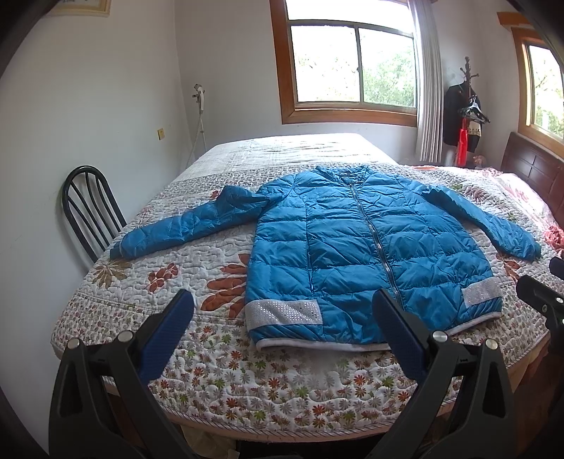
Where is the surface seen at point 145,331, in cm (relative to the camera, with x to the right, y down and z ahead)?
(-5.7, 4.1, 7.0)

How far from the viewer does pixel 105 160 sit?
89.9cm

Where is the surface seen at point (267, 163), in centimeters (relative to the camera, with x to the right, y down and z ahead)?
(-6.9, -29.1, 88.3)

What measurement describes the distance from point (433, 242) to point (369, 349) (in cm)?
24.3

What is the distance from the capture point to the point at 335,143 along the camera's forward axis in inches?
42.70

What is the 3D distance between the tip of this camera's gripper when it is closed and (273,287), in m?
0.178

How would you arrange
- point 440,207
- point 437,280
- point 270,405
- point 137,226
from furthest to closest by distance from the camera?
point 137,226, point 440,207, point 437,280, point 270,405

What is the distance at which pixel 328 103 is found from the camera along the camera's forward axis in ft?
6.200

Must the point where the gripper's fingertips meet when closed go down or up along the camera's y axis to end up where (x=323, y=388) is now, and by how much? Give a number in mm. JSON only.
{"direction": "down", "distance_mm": 143}

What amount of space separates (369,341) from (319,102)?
222.3 centimetres

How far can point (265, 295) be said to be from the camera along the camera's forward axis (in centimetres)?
28.4

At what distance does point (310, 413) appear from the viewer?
0.574ft

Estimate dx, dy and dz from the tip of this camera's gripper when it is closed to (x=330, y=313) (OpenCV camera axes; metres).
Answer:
(0.061, 0.070, 0.133)

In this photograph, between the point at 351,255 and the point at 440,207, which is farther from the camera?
the point at 440,207

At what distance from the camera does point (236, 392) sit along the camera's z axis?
201 millimetres

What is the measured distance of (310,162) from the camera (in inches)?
32.60

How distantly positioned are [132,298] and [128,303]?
11 mm

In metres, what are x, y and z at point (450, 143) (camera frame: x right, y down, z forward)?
(1.903, -1.012, 1.769)

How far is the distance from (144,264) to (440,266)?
59.4 centimetres

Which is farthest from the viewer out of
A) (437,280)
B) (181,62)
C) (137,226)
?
(181,62)

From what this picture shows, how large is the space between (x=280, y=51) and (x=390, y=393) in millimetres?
2328

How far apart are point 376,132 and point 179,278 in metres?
2.238

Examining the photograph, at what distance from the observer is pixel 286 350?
24.8 cm

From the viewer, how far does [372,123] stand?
188.2 centimetres

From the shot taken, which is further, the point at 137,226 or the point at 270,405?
the point at 137,226

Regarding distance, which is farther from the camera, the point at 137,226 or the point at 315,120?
the point at 315,120

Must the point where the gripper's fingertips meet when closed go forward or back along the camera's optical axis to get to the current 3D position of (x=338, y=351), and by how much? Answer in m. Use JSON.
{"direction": "forward", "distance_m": 0.103}
